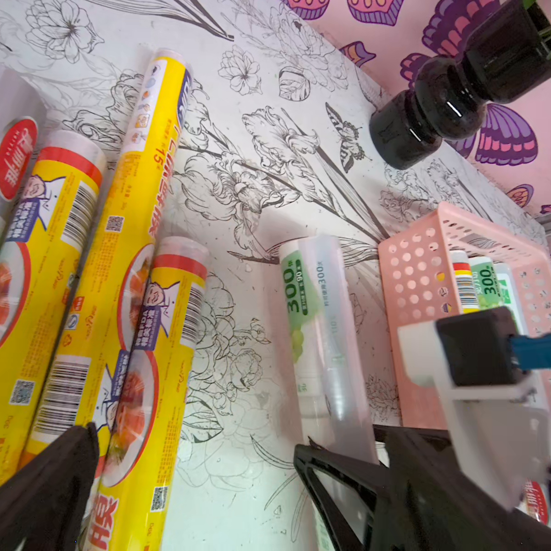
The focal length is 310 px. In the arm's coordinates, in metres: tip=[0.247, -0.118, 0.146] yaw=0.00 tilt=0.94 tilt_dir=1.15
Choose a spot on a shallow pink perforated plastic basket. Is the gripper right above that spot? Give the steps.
Shallow pink perforated plastic basket: pixel (420, 293)
Going straight down, the gripper lands at: (157, 422)
Offset right in the picture ≈ 0.256 m
Offset up in the picture ≈ 0.104 m
Picture right, in the arm's axes = (cos(yaw), sin(yaw)) = (cos(0.00), sin(0.00)) = (1.000, 0.000)
Picture up, in the arm's axes = (-sin(yaw), cos(yaw)) = (0.000, 1.000)
Move = offset right × picture right + offset up × picture up = 0.256 × (1.000, 0.000) + 0.104 × (0.000, 1.000) = (0.256, 0.104) m
Goal = tip + move = (0.247, -0.118) + (0.256, 0.104) = (0.503, -0.014) m
Length of the move = √(0.256² + 0.104²) = 0.276 m
Lined up (within 0.02 m)? 0.276 ≥ 0.02, so no
